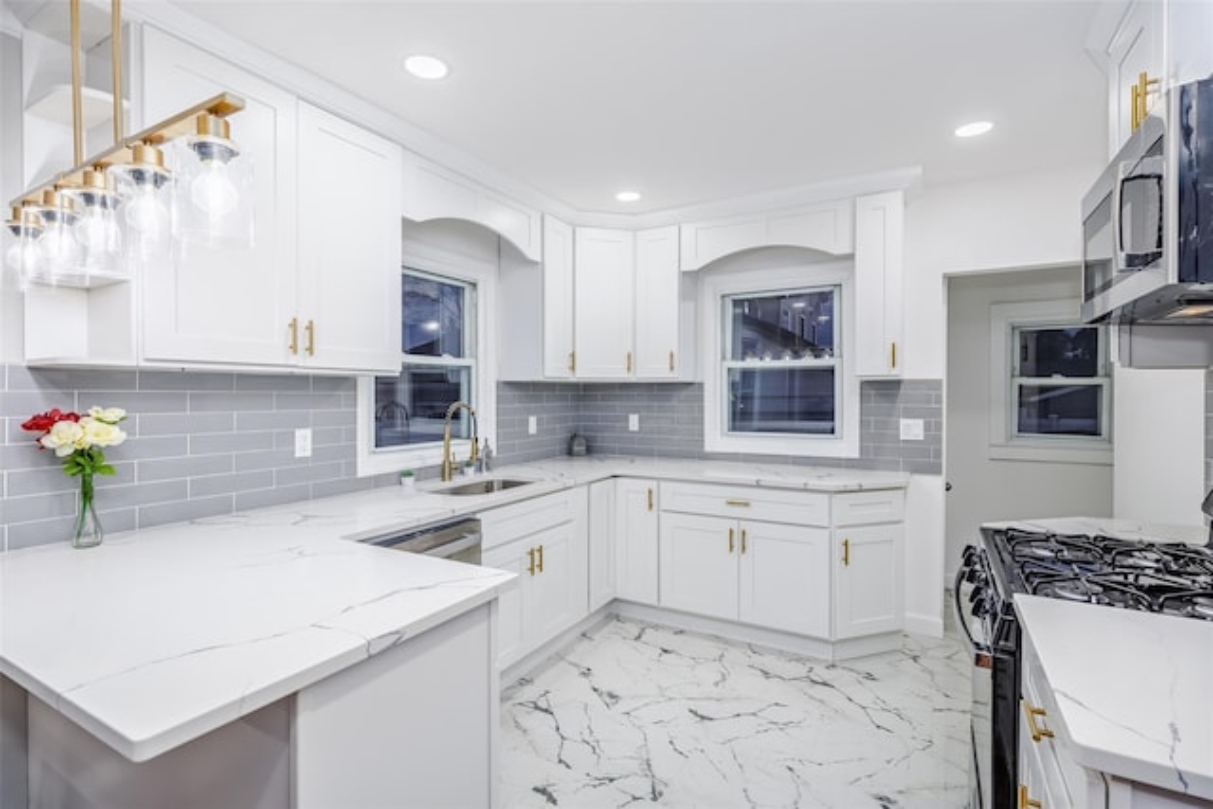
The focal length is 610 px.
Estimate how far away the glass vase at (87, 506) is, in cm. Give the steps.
Edge pixels: (88, 473), (87, 548)
True span: about 21.2 cm
Apparent span = sqrt((88 - 87)^2 + (548 - 473)^2) = 75 px
Depth = focal length * true span / apparent span = 610 * 21.2 / 75 = 172.4 cm
